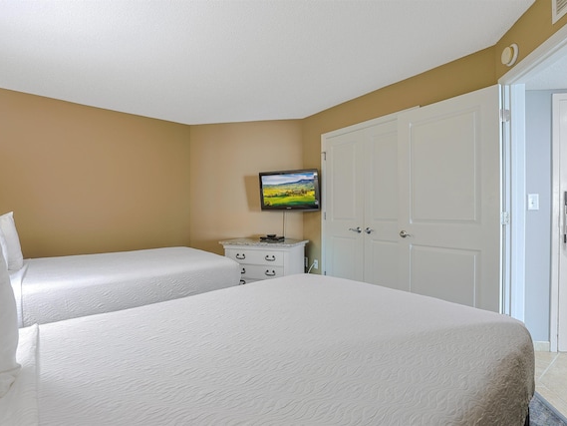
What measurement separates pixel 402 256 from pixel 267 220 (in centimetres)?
203

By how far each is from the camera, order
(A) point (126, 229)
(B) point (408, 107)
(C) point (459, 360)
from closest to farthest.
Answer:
(C) point (459, 360)
(B) point (408, 107)
(A) point (126, 229)

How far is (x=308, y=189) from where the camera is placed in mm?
3768

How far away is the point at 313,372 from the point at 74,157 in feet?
12.1

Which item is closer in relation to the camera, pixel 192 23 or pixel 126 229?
pixel 192 23

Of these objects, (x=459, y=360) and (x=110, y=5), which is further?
(x=110, y=5)

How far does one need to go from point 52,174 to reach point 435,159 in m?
3.83

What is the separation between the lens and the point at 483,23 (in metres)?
1.93

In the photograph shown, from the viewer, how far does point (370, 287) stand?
1586 millimetres

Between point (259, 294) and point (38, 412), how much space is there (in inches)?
37.3

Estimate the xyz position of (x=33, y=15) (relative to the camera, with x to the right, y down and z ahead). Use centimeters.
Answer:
(-152, -120, 186)

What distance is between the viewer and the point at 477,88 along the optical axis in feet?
7.52

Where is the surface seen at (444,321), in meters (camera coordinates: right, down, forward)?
(0.61, 0.41, 1.08)

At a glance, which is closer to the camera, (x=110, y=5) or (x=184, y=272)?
(x=110, y=5)

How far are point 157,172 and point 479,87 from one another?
371cm

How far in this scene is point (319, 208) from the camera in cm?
377

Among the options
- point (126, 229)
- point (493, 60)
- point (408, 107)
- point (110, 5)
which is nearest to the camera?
point (110, 5)

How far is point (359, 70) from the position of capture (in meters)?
2.61

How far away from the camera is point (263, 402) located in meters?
0.66

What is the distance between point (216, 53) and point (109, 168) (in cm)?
215

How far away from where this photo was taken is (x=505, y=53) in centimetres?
202

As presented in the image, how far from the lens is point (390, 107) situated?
294 centimetres

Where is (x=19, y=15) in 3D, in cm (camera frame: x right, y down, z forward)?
(-161, -121, 186)
